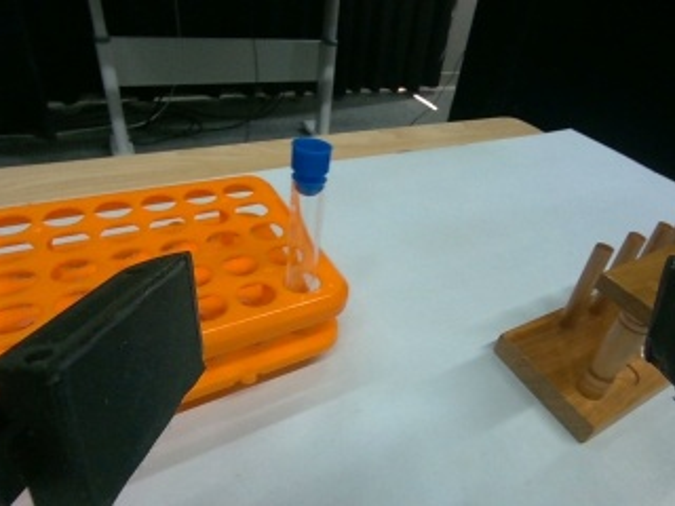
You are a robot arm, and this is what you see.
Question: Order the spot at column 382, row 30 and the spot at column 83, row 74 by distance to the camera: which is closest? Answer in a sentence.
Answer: Comparing the spot at column 382, row 30 and the spot at column 83, row 74, the smaller distance from the camera belongs to the spot at column 83, row 74.

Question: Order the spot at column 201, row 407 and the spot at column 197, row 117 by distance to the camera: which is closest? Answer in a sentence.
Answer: Comparing the spot at column 201, row 407 and the spot at column 197, row 117, the smaller distance from the camera belongs to the spot at column 201, row 407.

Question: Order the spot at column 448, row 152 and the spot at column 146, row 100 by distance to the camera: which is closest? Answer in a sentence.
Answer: Comparing the spot at column 448, row 152 and the spot at column 146, row 100, the smaller distance from the camera belongs to the spot at column 448, row 152.

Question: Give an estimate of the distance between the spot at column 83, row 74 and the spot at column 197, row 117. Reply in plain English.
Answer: Straight-line distance, the spot at column 83, row 74 to the spot at column 197, row 117: 1.5 feet.

